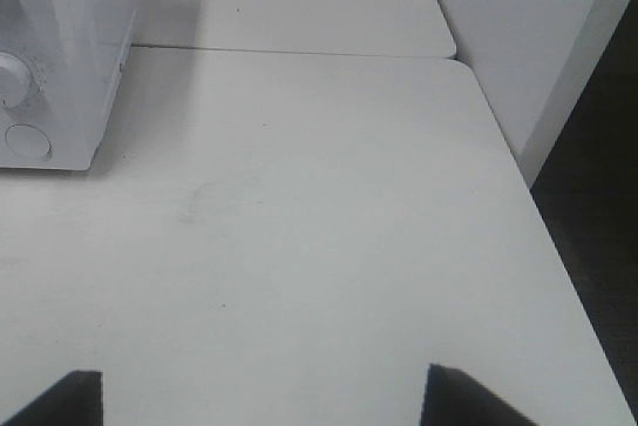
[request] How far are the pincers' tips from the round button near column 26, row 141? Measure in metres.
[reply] 0.437 metres
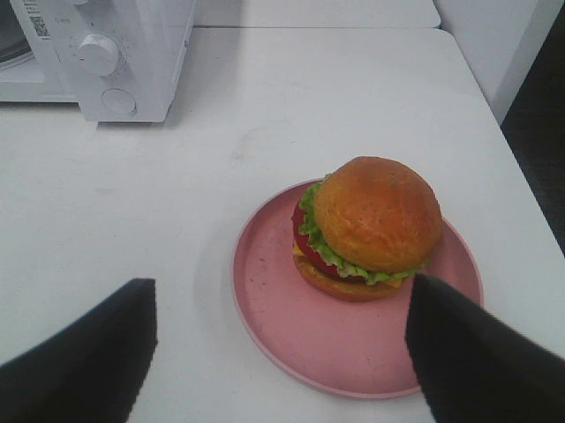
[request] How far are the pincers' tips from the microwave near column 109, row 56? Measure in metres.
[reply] 0.391 metres
